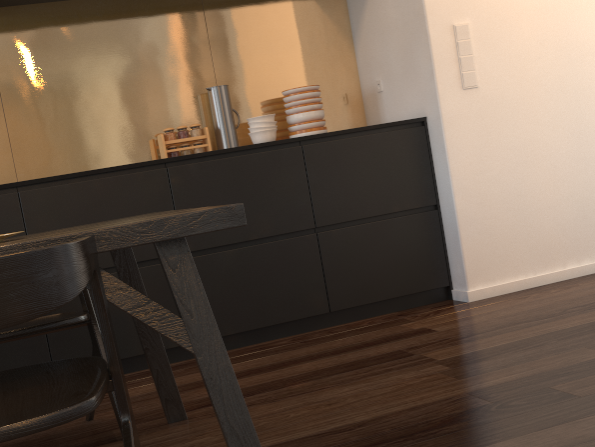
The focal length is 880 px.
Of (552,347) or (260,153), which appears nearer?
(552,347)

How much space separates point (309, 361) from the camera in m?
3.42

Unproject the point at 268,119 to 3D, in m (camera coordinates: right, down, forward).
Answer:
(-0.15, -0.52, 4.46)

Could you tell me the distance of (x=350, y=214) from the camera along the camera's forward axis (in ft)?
13.5

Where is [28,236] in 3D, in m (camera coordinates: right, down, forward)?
(-0.71, 0.03, 2.33)

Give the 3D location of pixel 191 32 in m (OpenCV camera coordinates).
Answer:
(-0.55, -0.98, 4.58)

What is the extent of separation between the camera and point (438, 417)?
2404mm

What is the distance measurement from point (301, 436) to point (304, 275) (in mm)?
1626

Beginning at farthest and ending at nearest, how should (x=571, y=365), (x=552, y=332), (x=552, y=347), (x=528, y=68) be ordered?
(x=528, y=68) > (x=552, y=332) > (x=552, y=347) > (x=571, y=365)

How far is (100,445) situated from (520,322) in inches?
67.1

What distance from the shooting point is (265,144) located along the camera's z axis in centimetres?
397

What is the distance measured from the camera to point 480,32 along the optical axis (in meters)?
4.15

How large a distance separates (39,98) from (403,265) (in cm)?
195

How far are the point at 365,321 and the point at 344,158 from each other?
760 millimetres

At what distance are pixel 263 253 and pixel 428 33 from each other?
1256mm

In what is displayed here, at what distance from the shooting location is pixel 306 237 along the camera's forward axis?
4.03 m

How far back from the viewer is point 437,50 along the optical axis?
409 centimetres

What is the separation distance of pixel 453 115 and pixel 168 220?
260 centimetres

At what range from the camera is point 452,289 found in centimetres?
427

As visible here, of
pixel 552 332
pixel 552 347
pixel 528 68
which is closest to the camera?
pixel 552 347

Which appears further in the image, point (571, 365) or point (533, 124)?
point (533, 124)

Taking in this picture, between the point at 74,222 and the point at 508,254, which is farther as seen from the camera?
the point at 508,254

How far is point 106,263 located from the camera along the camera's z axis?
3745 mm
